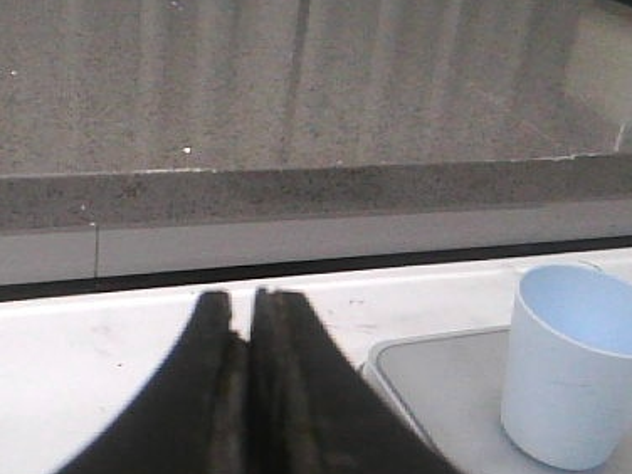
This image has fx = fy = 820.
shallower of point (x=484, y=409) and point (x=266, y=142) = Point (x=484, y=409)
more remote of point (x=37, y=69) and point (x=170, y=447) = Point (x=37, y=69)
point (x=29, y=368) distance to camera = 0.500 meters
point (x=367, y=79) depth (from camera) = 0.770 meters
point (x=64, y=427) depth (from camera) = 0.463 meters
